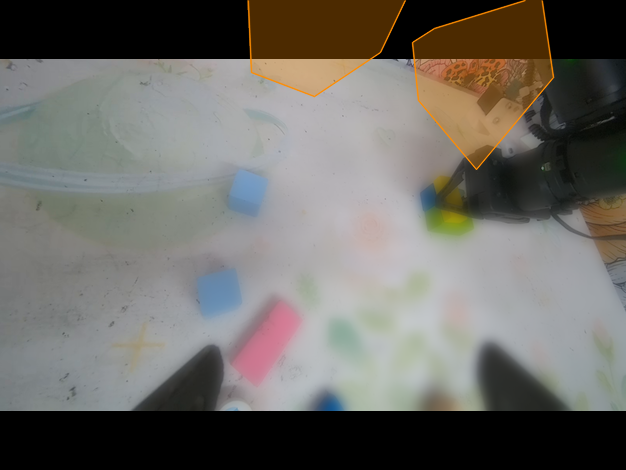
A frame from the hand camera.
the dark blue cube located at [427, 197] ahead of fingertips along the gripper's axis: 291 millimeters.
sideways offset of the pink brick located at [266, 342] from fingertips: 73 millimeters left.
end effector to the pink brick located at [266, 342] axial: 96 millimeters.
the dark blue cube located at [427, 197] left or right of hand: Right.
